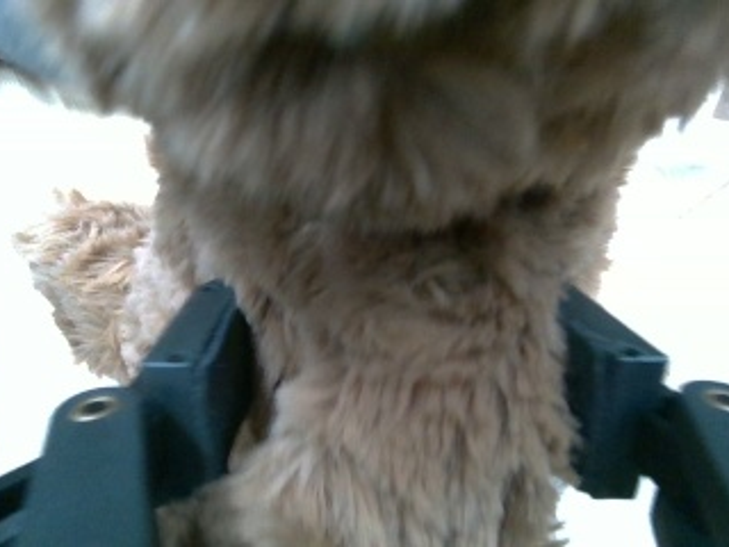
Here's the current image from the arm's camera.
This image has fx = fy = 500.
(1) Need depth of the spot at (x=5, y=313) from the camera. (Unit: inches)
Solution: I'd estimate 9 inches.
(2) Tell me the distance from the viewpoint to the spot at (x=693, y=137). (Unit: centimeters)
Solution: Approximately 31 centimeters.
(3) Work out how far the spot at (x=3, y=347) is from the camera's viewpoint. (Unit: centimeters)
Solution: It's roughly 21 centimeters from the lens.
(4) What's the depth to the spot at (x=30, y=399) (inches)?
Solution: The camera is 8 inches from the spot at (x=30, y=399).
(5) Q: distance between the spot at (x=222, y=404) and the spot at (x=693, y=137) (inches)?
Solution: approx 13 inches
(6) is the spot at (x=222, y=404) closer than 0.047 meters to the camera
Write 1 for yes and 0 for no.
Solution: 0
